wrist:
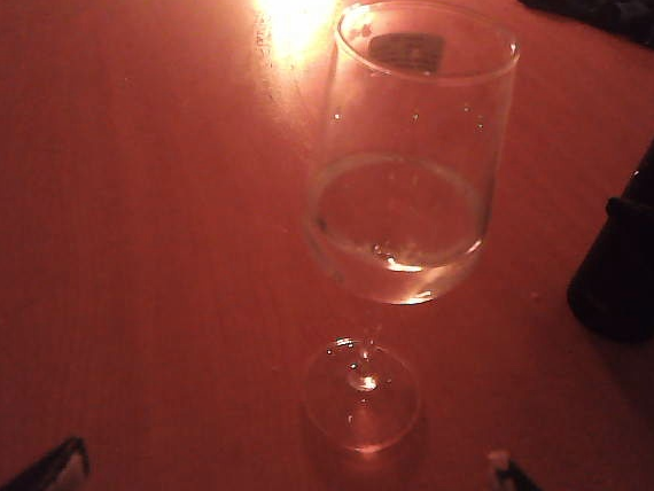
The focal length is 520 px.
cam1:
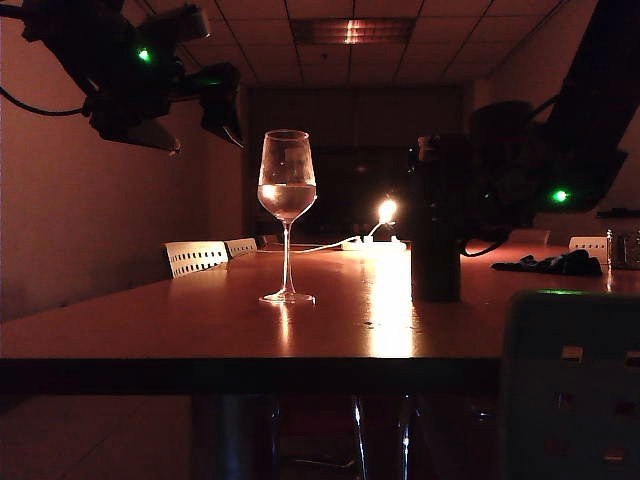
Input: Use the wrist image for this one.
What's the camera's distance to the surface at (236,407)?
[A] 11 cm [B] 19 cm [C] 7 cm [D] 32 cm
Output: [D]
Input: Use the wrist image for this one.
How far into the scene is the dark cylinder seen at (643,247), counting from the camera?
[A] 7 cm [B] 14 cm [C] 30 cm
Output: [C]
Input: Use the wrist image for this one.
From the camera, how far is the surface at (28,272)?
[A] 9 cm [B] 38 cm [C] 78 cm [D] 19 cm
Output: [B]
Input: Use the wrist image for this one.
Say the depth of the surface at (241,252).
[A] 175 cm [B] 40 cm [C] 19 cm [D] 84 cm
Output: [B]
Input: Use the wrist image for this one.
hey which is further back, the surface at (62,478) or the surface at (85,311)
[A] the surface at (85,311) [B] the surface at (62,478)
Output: [A]
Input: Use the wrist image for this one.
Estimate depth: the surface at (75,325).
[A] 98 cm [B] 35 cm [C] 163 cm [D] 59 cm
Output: [B]
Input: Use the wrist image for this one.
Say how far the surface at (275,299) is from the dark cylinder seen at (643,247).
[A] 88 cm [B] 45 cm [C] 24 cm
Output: [C]
